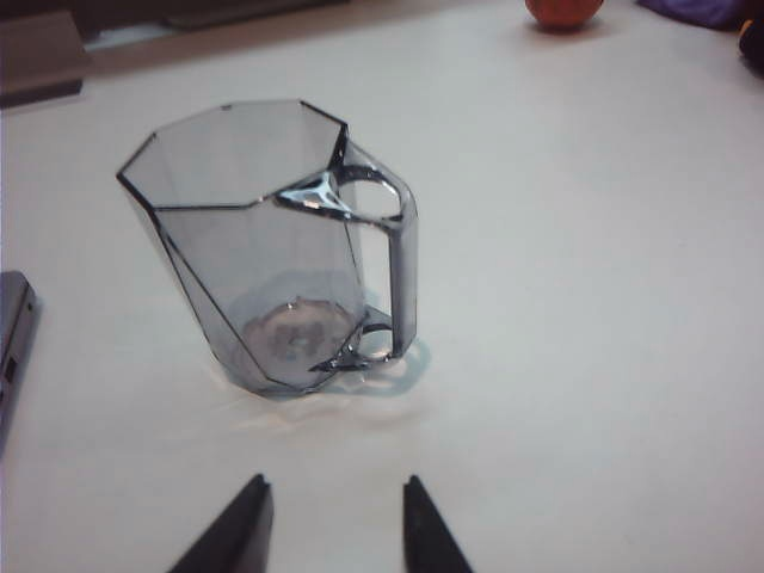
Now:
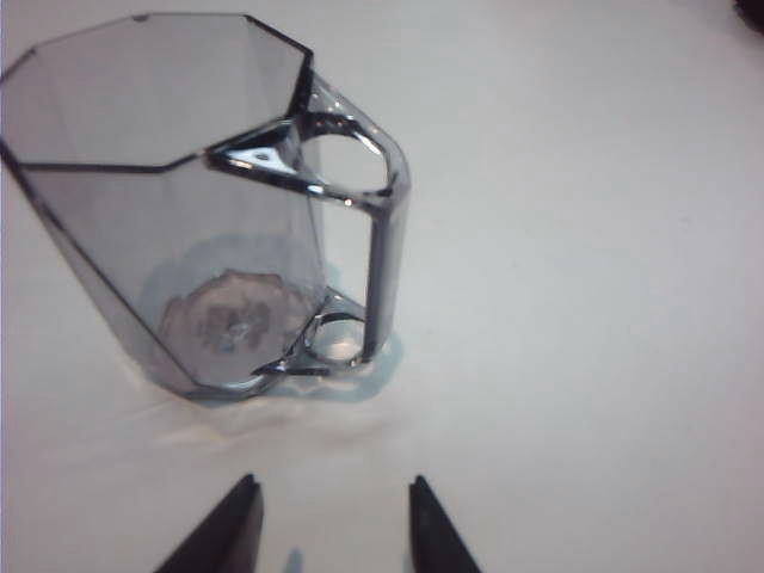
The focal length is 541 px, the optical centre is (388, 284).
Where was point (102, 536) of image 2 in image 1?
[195, 494]
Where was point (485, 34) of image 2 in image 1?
[507, 100]
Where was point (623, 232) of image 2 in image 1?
[625, 257]
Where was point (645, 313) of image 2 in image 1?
[641, 322]
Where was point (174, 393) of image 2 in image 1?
[250, 391]
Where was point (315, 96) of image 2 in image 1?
[349, 154]
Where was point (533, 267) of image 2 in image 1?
[543, 289]
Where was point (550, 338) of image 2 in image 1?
[556, 344]
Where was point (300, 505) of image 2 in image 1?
[346, 472]
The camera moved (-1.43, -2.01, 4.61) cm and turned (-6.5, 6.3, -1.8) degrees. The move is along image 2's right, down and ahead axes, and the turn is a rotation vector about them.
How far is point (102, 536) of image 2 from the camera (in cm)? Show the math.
Same point in image 1: (195, 494)
Lens distortion: small
Without the rotation = (195, 494) rotated by (6.5, -6.3, 1.8) degrees = (128, 427)
Parallax in y = 427 − 536 = -109 px
Pixels from centre = 427 − 284 = 143 px
Depth = (focal length × move down − pixels from centre × move ahead) ÷ parallax = (541 × (-2.01) − 143 × 4.61) ÷ (-109) = (-1087.41 − 659.23) ÷ (-109) = -1746.64 ÷ (-109) = 16.0 cm
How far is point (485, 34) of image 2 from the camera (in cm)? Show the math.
Same point in image 1: (507, 100)
Lens distortion: small
Without the rotation = (507, 100) rotated by (6.5, -6.3, 1.8) degrees = (457, 36)
Parallax in x = 457 − 485 = -28 px
Pixels from centre = 457 − 388 = 69 px
Depth = (focal length × move right − pixels from centre × move ahead) ÷ parallax = (541 × (-1.43) − 69 × 4.61) ÷ (-28) = (-773.63 − 318.09) ÷ (-28) = -1091.72 ÷ (-28) = 39.0 cm
